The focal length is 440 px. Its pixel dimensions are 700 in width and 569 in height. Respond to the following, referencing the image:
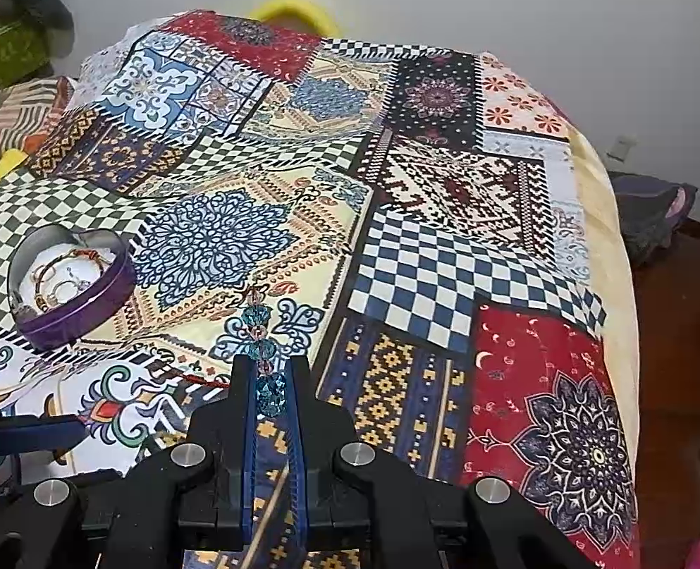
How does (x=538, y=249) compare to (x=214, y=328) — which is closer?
(x=214, y=328)

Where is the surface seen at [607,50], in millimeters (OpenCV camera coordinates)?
(894, -726, 1098)

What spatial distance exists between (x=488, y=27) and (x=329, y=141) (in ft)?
3.48

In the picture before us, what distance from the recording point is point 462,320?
0.939 ft

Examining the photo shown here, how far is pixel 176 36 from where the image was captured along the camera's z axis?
0.55 metres

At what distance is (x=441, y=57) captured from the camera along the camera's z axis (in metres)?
0.66

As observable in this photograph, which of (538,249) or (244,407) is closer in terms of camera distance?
(244,407)

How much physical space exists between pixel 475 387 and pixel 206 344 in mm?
160

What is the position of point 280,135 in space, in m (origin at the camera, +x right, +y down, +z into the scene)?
(-0.085, -0.190, 0.529)

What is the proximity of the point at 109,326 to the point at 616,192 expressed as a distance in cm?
147.5

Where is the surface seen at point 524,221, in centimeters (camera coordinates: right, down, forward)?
(20.0, -6.7, 46.5)

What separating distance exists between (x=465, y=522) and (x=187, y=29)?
72.7 centimetres

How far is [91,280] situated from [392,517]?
28.3 centimetres

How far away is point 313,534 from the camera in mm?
69

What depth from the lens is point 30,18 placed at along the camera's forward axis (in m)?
1.09

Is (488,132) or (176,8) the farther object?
(176,8)

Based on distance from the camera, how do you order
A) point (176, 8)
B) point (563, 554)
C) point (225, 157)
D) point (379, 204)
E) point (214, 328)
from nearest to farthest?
point (563, 554), point (214, 328), point (379, 204), point (225, 157), point (176, 8)

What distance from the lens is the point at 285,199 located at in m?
0.36

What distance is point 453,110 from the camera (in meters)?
0.60

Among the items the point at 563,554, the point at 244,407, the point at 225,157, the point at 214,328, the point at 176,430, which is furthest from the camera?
the point at 225,157

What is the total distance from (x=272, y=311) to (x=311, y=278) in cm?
3.6

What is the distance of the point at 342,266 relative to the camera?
0.28m

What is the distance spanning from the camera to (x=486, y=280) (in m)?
0.32
